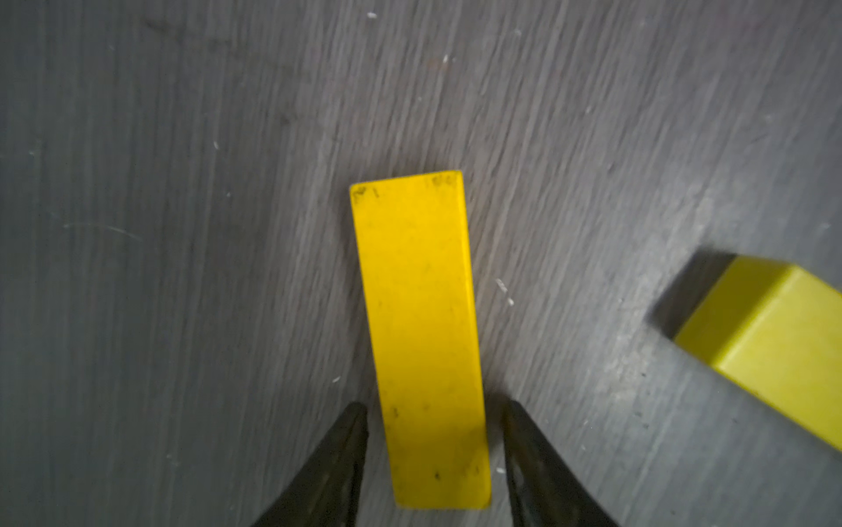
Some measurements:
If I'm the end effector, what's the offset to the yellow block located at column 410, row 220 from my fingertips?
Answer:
5 mm left, 62 mm up and 7 mm forward
